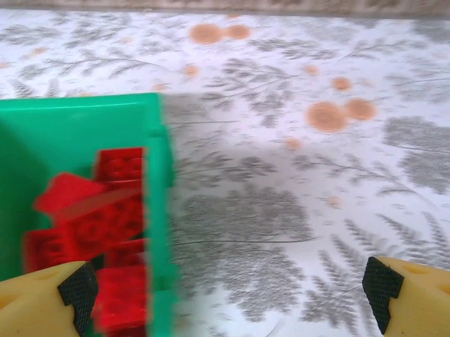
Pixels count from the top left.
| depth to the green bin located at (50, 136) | 8 inches |
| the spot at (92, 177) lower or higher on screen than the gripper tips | Higher |
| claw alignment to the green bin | Left 5 inches, then up 0 inches |
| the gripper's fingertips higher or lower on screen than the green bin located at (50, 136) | Lower |
